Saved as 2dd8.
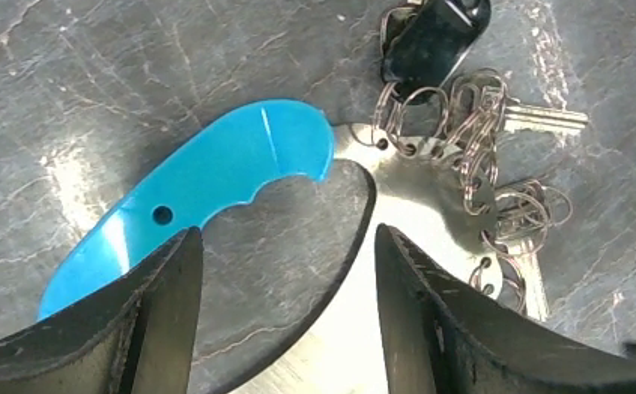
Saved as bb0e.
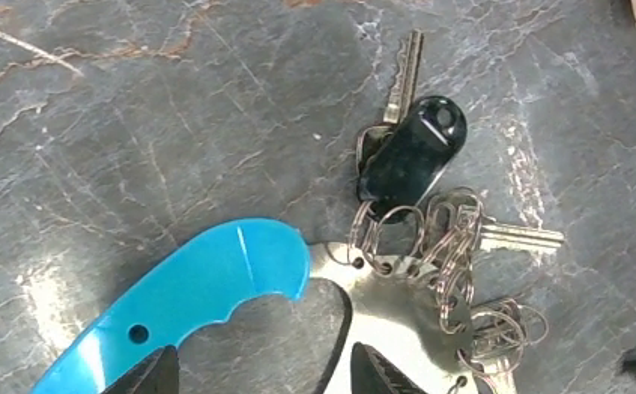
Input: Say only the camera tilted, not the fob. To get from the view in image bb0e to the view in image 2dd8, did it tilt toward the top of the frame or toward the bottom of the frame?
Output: toward the bottom of the frame
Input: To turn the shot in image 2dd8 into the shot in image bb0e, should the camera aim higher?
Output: yes
